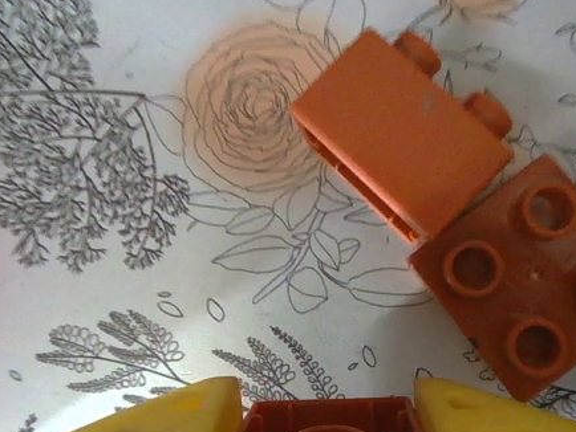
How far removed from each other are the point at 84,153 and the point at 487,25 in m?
0.096

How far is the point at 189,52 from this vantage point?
12.1cm

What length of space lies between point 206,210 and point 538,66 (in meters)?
0.079

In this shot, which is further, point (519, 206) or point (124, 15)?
point (124, 15)

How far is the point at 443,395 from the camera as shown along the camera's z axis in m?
0.081

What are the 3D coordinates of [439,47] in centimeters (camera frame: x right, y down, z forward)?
(3.4, -3.7, 11.2)

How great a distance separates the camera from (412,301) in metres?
0.108

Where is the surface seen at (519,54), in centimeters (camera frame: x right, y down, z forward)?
(5.0, -3.5, 10.9)

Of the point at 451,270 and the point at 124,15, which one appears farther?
the point at 124,15

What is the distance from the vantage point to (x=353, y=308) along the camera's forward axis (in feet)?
0.361

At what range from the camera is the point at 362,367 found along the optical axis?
108mm

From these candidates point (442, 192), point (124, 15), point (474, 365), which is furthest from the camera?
point (124, 15)

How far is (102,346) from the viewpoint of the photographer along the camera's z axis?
11.9 centimetres

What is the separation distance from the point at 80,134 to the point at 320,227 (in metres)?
0.061

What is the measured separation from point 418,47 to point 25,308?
103 millimetres

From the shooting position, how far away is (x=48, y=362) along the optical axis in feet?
0.395

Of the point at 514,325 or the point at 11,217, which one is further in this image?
the point at 11,217

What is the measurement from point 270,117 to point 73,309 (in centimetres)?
6.2

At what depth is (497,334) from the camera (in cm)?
8.7

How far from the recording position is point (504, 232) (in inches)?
3.49

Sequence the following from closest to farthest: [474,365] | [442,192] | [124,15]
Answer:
1. [442,192]
2. [474,365]
3. [124,15]

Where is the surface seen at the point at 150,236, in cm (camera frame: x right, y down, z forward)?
(-3.1, 0.5, 11.9)

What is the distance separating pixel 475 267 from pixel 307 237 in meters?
0.038
